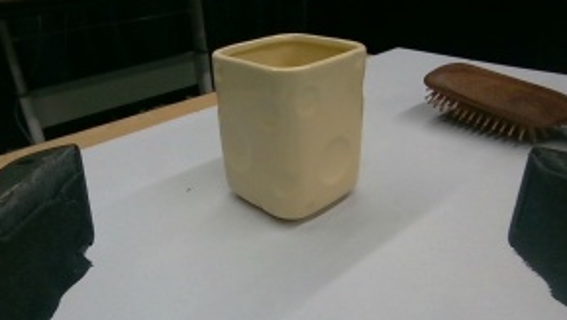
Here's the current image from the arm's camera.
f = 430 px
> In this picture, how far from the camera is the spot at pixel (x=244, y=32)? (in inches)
About 90.1 inches from the camera.
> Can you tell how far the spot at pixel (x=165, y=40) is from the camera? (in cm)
It's about 193.5 centimeters away.
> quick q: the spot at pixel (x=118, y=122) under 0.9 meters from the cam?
yes
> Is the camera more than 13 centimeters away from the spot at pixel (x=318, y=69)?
yes
